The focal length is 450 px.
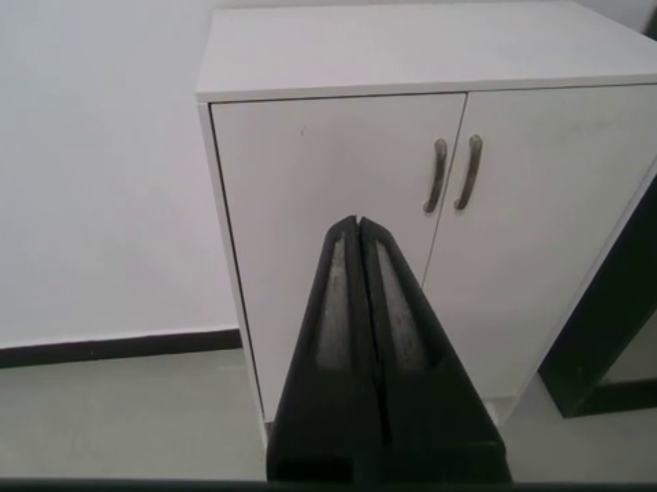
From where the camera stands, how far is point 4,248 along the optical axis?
2.920ft

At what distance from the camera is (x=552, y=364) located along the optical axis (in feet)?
3.52

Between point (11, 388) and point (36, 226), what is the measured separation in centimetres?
50.4

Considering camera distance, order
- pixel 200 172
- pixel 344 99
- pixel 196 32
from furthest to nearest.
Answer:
1. pixel 200 172
2. pixel 196 32
3. pixel 344 99

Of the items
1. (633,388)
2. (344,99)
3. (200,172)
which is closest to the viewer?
(344,99)

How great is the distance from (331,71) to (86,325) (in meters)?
0.93

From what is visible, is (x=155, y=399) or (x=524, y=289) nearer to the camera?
(x=524, y=289)

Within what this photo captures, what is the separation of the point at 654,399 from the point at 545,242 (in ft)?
2.58

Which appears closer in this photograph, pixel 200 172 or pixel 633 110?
pixel 633 110

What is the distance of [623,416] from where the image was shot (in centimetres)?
112.1

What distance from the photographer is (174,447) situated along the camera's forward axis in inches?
39.61

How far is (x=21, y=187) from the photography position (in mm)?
806

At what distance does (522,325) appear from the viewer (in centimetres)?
78.2

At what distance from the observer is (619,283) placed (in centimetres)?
84.1

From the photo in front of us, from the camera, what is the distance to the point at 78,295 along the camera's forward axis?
3.293 feet

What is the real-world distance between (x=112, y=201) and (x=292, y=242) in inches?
18.46

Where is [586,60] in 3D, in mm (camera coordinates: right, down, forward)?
(285, -205, 502)

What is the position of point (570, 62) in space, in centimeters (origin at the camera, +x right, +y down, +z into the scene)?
(26.4, -20.1, 49.6)

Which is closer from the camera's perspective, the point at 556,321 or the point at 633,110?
the point at 633,110

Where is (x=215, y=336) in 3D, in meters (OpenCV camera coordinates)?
(-0.290, 0.233, 1.145)

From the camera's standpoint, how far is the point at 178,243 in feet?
3.07

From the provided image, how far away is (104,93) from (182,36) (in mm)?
162

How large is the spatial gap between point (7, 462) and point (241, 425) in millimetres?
516
